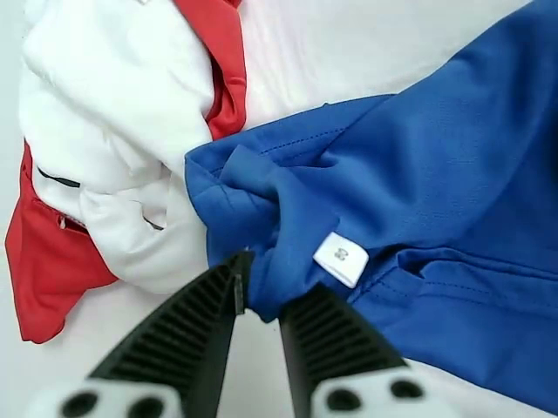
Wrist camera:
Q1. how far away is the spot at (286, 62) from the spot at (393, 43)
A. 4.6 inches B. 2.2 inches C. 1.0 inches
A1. B.

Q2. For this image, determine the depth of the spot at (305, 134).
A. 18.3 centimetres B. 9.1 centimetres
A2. A.

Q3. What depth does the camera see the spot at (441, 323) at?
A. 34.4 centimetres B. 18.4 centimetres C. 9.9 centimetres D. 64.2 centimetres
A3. B.

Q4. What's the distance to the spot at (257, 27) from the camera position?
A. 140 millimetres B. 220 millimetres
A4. B.

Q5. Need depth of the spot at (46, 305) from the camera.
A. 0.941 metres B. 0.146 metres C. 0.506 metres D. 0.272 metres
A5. D.

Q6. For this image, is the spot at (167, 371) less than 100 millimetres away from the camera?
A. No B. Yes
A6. B.

